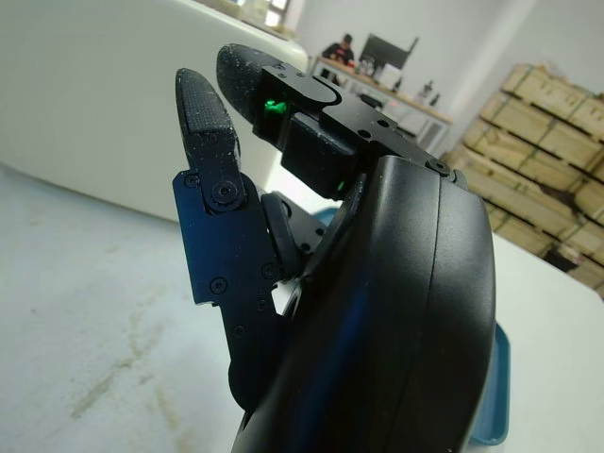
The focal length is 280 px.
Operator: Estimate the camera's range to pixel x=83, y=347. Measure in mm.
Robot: 106
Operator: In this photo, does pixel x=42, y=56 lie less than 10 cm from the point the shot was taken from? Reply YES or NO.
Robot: NO
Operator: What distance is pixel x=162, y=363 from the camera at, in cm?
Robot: 11.3
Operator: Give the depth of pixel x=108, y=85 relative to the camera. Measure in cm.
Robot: 13.1
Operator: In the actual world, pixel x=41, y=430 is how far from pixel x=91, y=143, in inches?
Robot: 4.9
